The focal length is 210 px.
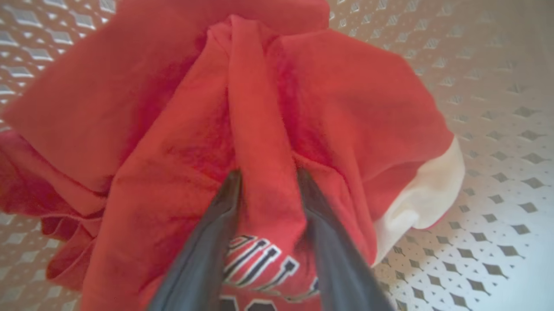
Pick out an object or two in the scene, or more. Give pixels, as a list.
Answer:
- basket (498, 172)
- white trim panel (424, 190)
- clothing (259, 86)

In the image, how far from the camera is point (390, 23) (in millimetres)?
213
